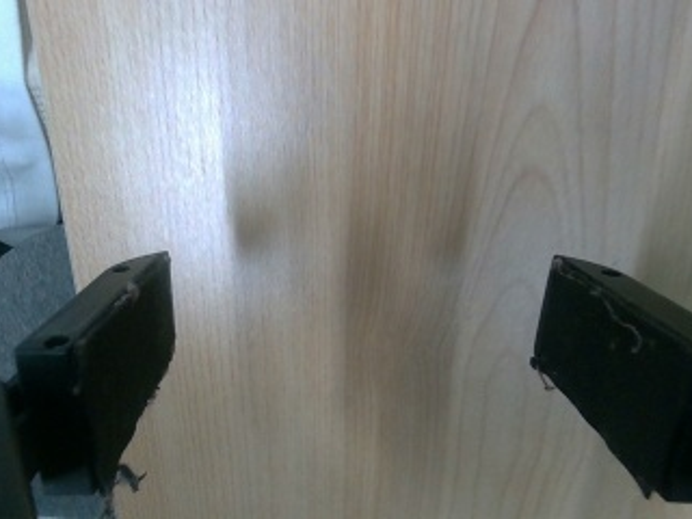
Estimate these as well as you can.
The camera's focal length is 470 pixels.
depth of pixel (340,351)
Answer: 138 mm
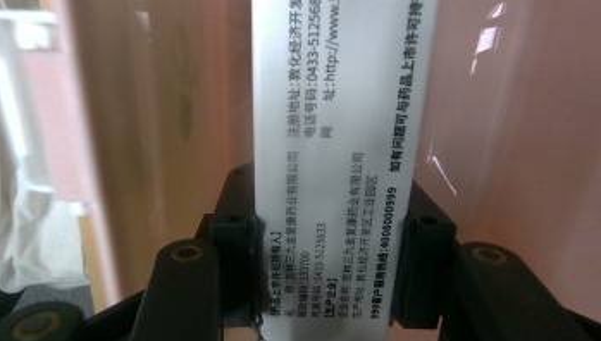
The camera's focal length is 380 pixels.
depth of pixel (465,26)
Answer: 181 mm
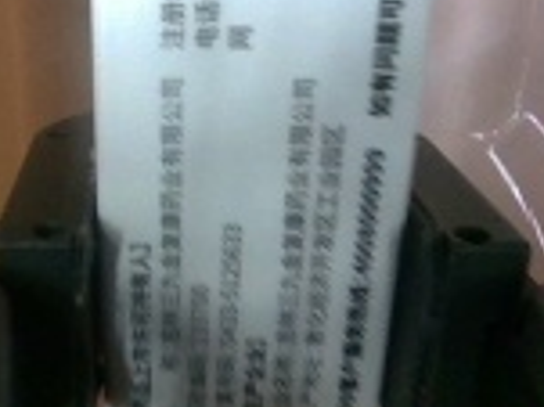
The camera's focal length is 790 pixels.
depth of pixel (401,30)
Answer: 72 mm
